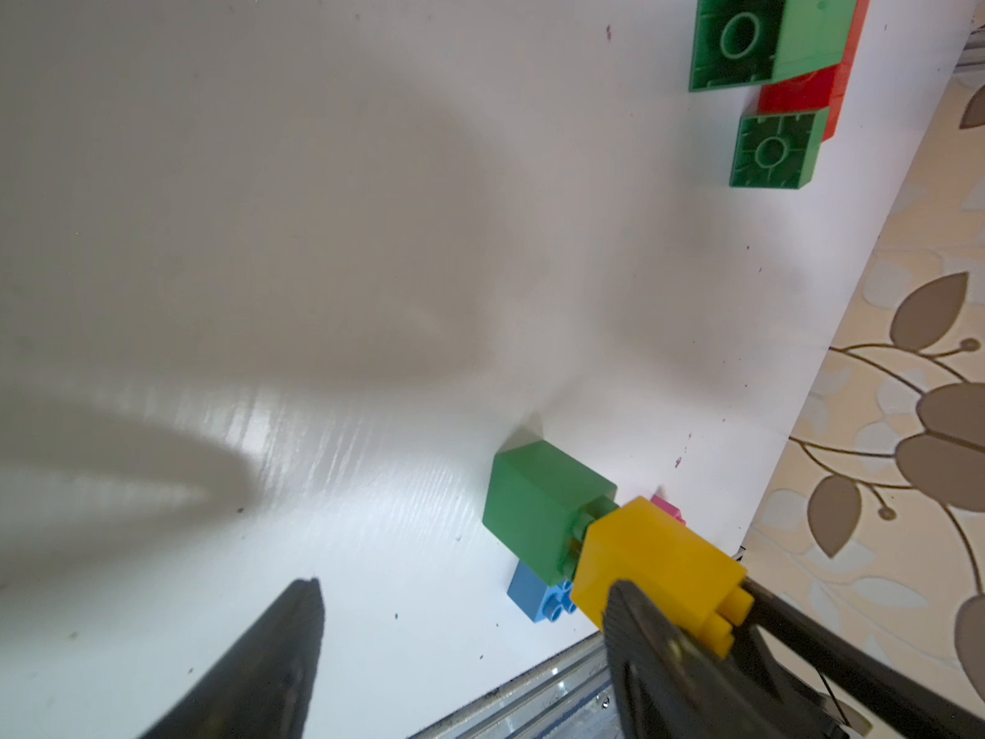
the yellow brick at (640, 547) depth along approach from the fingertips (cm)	3
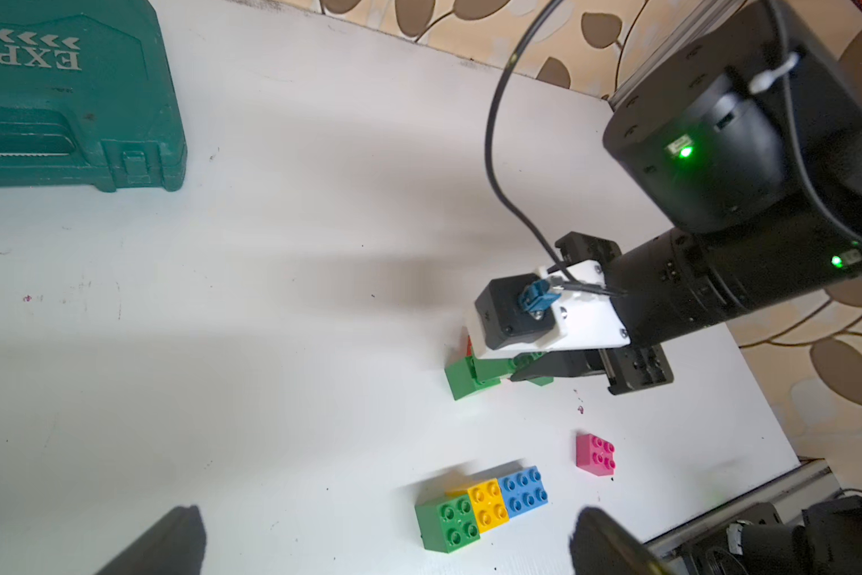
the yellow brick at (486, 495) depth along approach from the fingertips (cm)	15
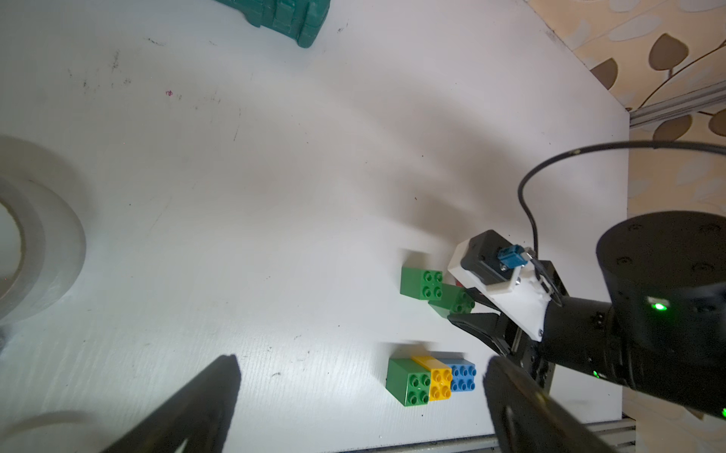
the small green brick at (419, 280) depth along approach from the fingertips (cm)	17
